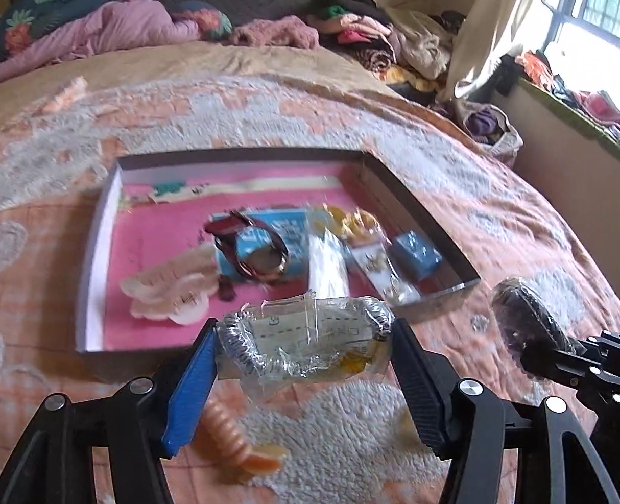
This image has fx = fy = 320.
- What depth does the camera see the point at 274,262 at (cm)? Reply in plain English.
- Looks like 25.1 centimeters.
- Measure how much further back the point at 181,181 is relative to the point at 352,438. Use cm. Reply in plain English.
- Looks like 14.3 centimeters.
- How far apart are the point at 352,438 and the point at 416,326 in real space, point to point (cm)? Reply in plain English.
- It's about 10.9 centimeters.
